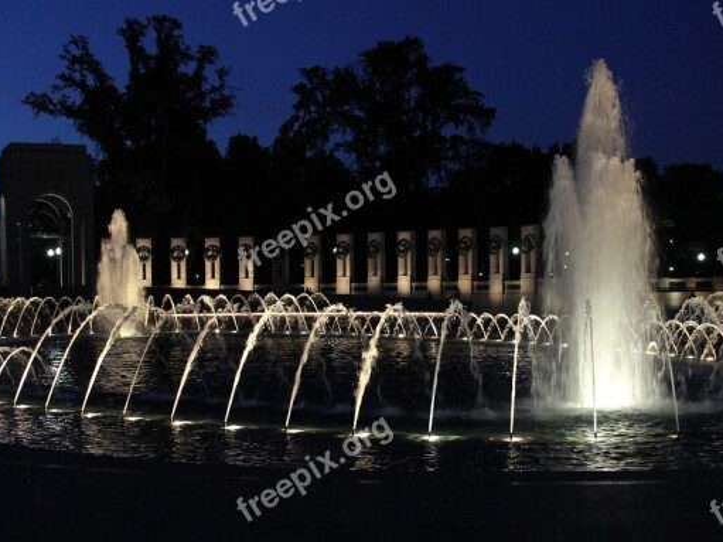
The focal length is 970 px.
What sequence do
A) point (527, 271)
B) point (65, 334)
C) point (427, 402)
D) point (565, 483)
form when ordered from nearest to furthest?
point (565, 483), point (427, 402), point (65, 334), point (527, 271)

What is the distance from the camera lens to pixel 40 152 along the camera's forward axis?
4435 centimetres

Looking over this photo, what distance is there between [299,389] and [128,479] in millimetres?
7042

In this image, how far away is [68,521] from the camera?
24.4ft

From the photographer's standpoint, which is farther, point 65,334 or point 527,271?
point 527,271

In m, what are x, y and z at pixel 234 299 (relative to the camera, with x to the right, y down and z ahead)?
(-5.63, 1.25, 42.93)

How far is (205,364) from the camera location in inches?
799

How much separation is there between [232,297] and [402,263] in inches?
327

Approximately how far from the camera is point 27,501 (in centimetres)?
805

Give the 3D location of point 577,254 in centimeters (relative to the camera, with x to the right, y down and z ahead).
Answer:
(376, -29, 1694)

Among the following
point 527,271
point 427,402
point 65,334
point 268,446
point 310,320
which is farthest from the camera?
point 527,271

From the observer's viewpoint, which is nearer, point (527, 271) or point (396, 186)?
point (527, 271)

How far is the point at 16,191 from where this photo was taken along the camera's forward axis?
143ft

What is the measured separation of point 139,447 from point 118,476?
2.02m

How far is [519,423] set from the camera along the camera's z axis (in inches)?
487

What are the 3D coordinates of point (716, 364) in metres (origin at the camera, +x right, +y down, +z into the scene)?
(6.81, 1.79, 18.74)

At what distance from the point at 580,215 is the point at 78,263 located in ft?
107

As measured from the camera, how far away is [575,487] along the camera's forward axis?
8.36 m

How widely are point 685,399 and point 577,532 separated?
8.25 metres

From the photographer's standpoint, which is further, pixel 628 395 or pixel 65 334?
pixel 65 334

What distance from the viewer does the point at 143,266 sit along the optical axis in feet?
165

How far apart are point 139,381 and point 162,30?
41741mm

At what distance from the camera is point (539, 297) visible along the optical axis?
43571mm
